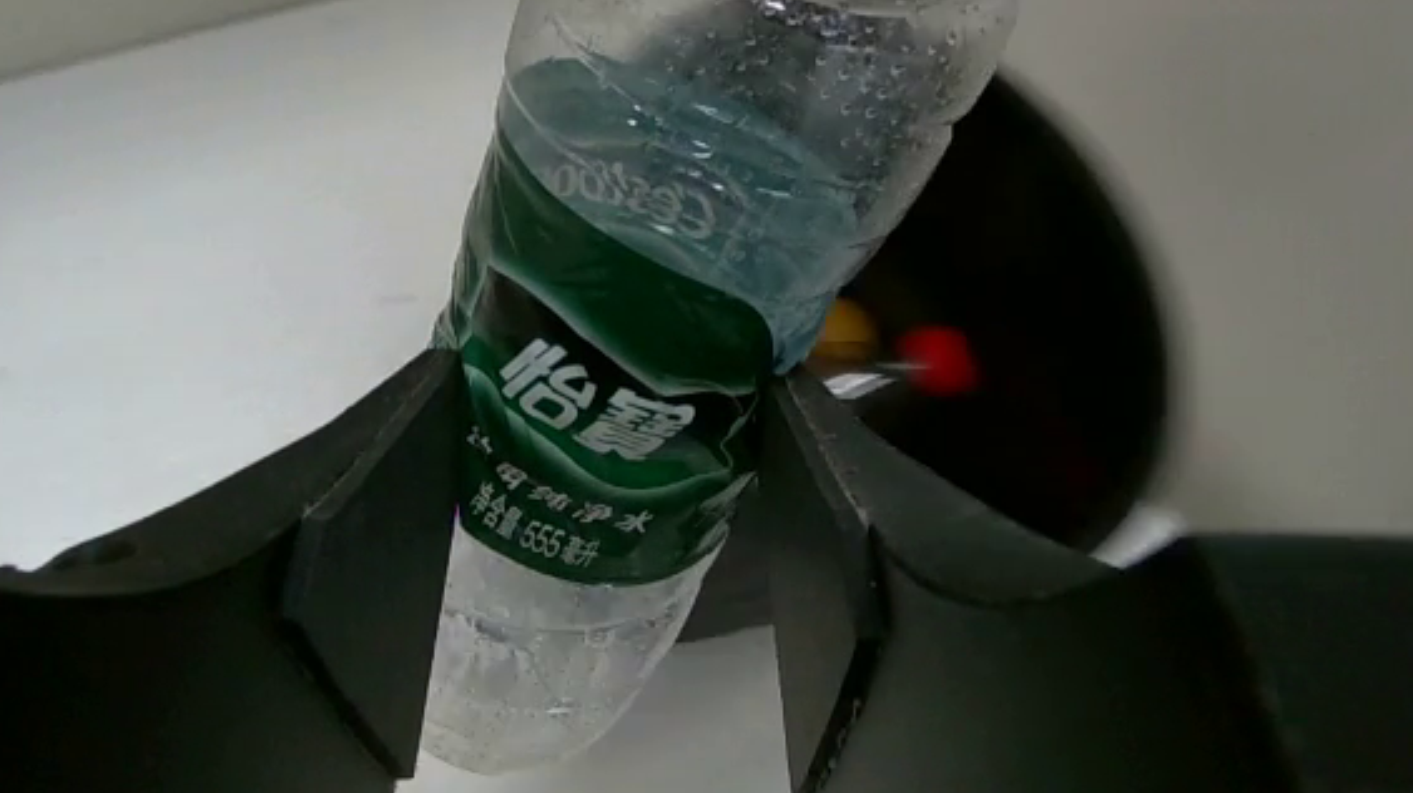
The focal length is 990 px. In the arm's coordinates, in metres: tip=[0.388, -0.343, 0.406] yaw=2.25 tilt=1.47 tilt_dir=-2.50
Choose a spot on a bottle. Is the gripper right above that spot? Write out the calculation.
Bottle: at (626, 422)
Where the gripper would land: (610, 376)
Offset right in the image ≈ -0.002 m
Offset up in the image ≈ -0.014 m
Image right, in the arm's axes = (cos(yaw), sin(yaw)) = (cos(2.25), sin(2.25)) = (-0.628, 0.778)
Image up, in the arm's axes = (-sin(yaw), cos(yaw)) = (-0.778, -0.628)
Move = offset right × image right + offset up × image up = -0.002 × (-0.628, 0.778) + (-0.014) × (-0.778, -0.628) = (0.012, 0.007) m
New position = tip + move = (0.388, -0.343) + (0.012, 0.007) = (0.400, -0.336) m
Length of the move = √(0.012² + 0.007²) = 0.014 m
Lined up (within 0.02 m)? 0.014 < 0.02, so yes
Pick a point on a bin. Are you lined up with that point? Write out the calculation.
Bin: at (1070, 407)
Where the gripper would land: (610, 376)
Offset right in the image ≈ 0.253 m
Offset up in the image ≈ 0.106 m, after correcting for the viewing angle (in raw pixels, the point is below the landing spot)
Image right, in the arm's axes = (cos(yaw), sin(yaw)) = (cos(2.25), sin(2.25)) = (-0.628, 0.778)
Image up, in the arm's axes = (-sin(yaw), cos(yaw)) = (-0.778, -0.628)
Move = offset right × image right + offset up × image up = 0.253 × (-0.628, 0.778) + 0.106 × (-0.778, -0.628) = (-0.241, 0.130) m
New position = tip + move = (0.388, -0.343) + (-0.241, 0.130) = (0.147, -0.213) m
Length of the move = √((-0.241)² + 0.130²) = 0.274 m
Lined up (within 0.02 m)? 0.274 ≥ 0.02, so no
